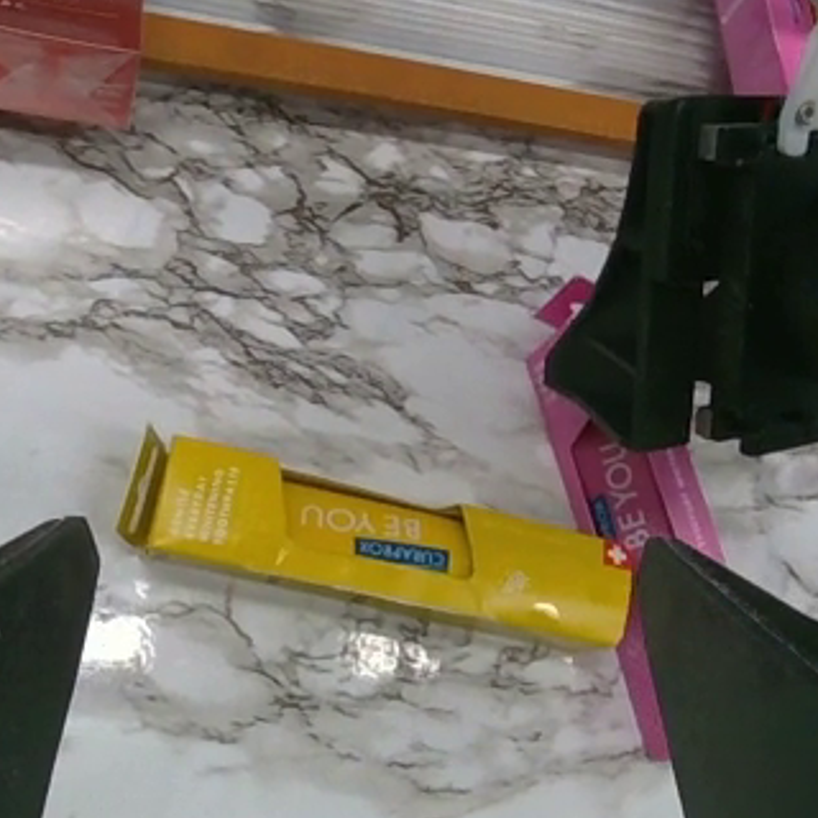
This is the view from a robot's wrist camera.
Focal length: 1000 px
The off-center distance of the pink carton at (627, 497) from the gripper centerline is 3.5 inches right.
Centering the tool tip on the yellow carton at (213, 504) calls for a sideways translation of 2.0 inches left.
